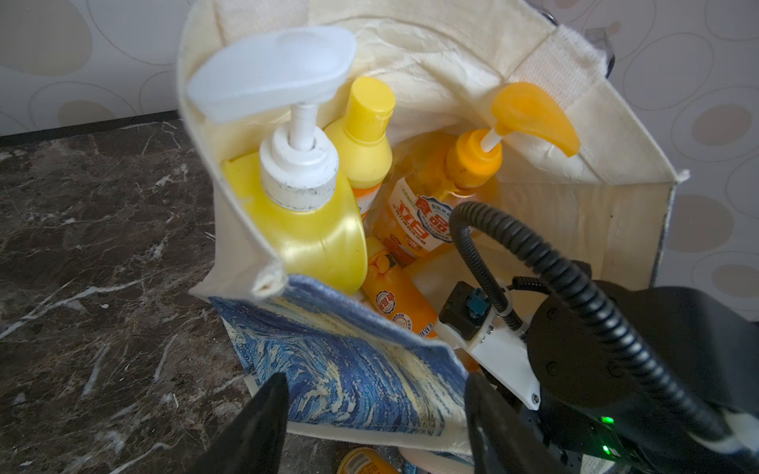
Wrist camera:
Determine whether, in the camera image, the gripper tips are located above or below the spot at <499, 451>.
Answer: Above.
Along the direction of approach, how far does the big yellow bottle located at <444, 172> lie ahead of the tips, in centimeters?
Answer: 16.7 cm.
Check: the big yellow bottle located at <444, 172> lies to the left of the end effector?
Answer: No.
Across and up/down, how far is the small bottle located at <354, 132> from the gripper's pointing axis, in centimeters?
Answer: Left: 1.3 cm and up: 6.8 cm.
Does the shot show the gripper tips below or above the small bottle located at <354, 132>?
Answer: Below.
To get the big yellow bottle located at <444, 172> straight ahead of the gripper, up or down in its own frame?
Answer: Up.
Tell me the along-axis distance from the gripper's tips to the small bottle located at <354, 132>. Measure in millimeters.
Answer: 106 mm.
